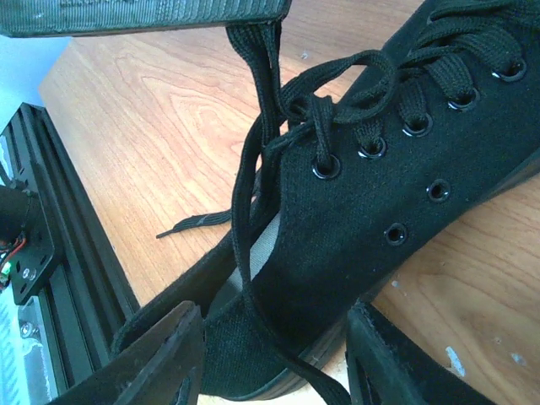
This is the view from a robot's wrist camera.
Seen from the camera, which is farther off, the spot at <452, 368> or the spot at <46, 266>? spot at <46, 266>
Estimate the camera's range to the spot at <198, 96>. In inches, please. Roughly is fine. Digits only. 11
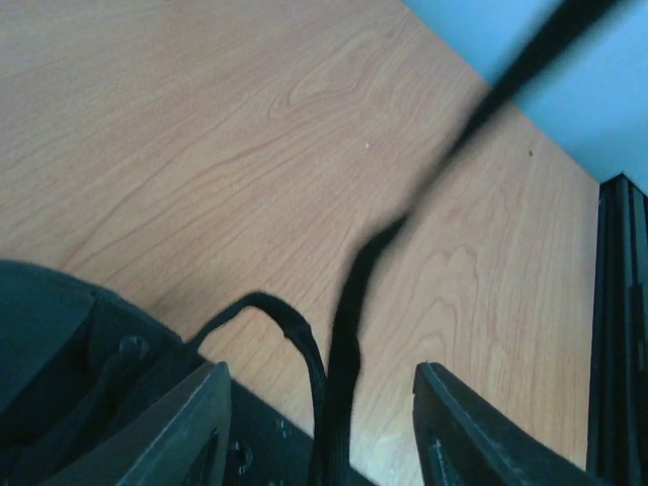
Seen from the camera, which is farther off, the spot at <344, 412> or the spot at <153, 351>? spot at <344, 412>
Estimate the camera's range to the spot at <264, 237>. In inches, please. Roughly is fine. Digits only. 9
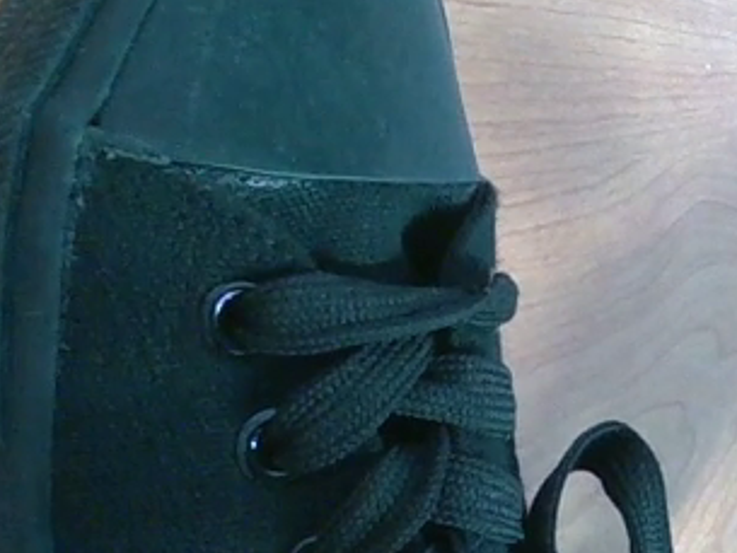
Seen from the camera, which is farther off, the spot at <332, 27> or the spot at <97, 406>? spot at <332, 27>
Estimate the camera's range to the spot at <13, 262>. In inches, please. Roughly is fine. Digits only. 4
